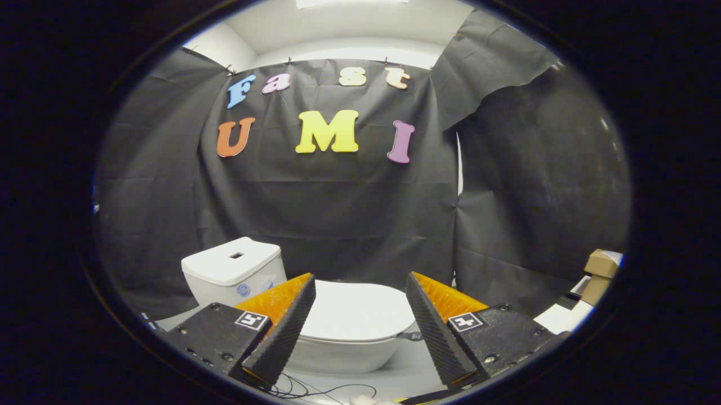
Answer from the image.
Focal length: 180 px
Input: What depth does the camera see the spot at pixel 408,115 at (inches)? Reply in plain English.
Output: The spot at pixel 408,115 appears at a camera distance of 40 inches.
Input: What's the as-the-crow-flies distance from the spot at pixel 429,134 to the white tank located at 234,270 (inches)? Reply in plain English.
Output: From the spot at pixel 429,134 to the white tank located at 234,270 it is 49 inches.
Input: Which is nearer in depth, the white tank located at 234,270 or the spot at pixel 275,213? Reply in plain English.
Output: Between the spot at pixel 275,213 and the white tank located at 234,270, the nearer to the camera turns out to be the white tank located at 234,270.
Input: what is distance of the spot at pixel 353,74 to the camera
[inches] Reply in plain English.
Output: The estimated depth of the spot at pixel 353,74 from the camera is 38 inches.
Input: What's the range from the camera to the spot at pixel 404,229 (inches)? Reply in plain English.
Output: The distance between the lens and the spot at pixel 404,229 is 45 inches.
